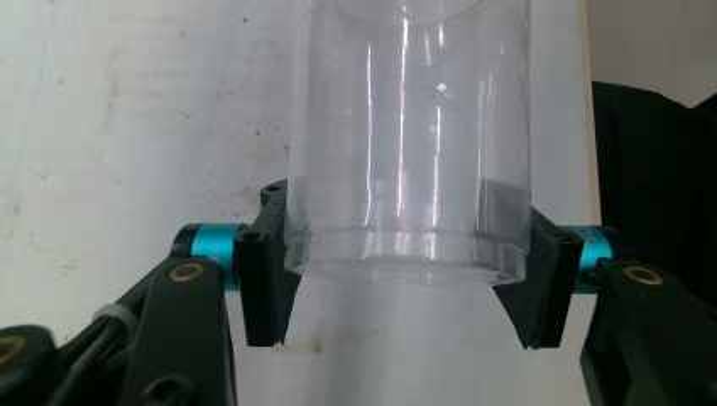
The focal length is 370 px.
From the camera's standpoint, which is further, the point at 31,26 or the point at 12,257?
the point at 31,26

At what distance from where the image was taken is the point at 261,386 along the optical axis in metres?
0.170

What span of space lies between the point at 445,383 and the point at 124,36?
0.249 m

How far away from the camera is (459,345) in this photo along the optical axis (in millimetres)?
179

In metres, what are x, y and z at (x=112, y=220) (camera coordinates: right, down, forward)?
(-0.122, 0.009, 0.181)

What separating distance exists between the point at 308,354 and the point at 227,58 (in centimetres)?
16.2

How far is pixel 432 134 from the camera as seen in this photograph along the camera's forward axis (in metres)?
0.070

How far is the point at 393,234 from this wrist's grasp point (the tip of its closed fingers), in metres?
0.045

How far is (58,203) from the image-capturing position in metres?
0.181

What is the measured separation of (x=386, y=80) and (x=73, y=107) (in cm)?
19.8

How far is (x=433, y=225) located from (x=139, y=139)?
0.592 ft

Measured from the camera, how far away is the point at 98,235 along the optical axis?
179 mm

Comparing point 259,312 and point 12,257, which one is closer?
point 259,312

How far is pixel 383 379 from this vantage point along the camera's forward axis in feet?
0.571

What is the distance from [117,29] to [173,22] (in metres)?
0.030

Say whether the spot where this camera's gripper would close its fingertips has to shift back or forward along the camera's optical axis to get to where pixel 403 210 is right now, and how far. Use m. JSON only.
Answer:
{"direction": "back", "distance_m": 0.045}

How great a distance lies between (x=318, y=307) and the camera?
179 mm

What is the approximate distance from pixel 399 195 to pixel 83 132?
0.644 feet

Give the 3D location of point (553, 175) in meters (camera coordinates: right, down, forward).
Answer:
(0.108, -0.015, 0.202)

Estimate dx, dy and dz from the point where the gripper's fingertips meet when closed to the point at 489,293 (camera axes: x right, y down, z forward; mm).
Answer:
(57, 38, 72)

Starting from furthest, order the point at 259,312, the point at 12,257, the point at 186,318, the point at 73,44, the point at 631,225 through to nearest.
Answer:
the point at 631,225 > the point at 73,44 > the point at 12,257 > the point at 259,312 > the point at 186,318

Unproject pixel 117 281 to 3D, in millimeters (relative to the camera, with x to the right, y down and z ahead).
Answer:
(-116, 38, 176)

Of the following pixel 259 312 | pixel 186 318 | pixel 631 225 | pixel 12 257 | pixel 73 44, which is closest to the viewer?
pixel 186 318

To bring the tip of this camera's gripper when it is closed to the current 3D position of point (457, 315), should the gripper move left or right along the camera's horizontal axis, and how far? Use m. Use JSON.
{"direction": "right", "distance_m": 0.039}

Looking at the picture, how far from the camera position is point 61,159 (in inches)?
7.31

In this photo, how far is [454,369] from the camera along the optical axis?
0.580ft

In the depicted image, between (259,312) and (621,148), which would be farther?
(621,148)
